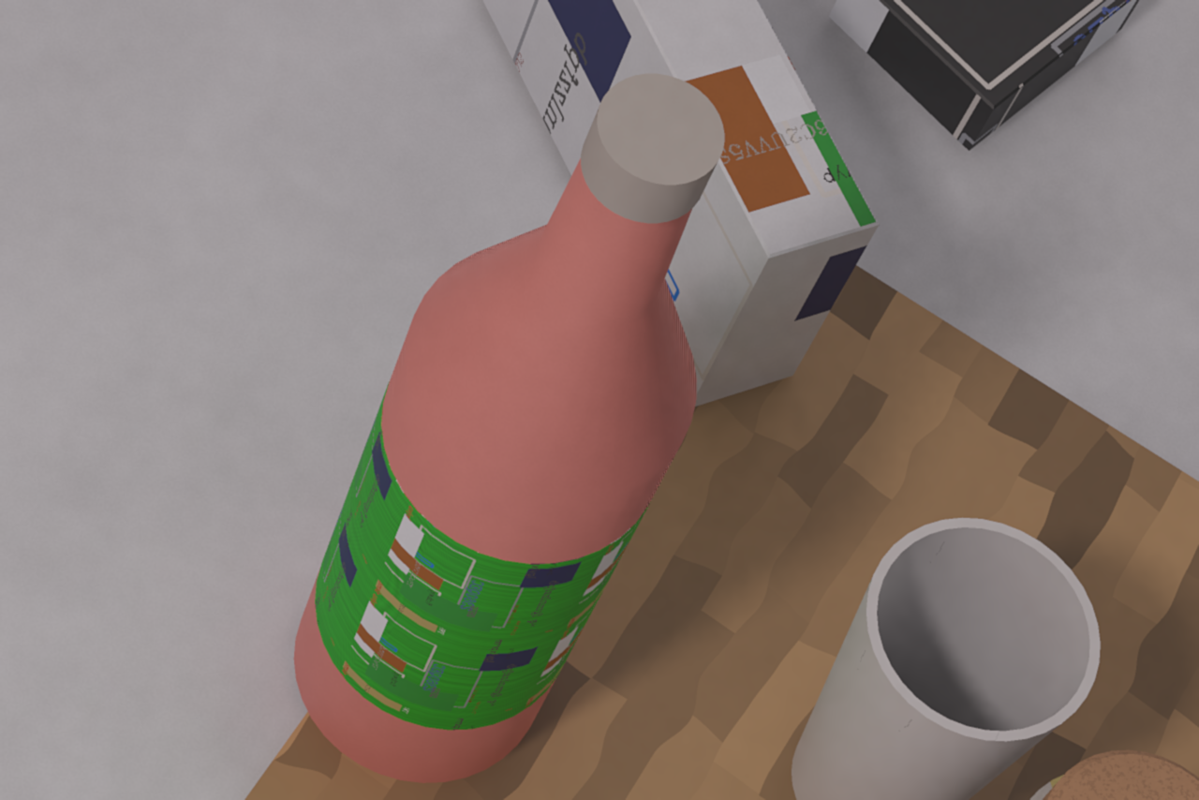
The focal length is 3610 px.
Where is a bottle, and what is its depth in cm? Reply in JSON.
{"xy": [512, 457], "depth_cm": 89.7}
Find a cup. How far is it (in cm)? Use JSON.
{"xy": [958, 654], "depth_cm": 106.6}
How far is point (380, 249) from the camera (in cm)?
114.9
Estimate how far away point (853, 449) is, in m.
1.152
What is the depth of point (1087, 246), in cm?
121.3
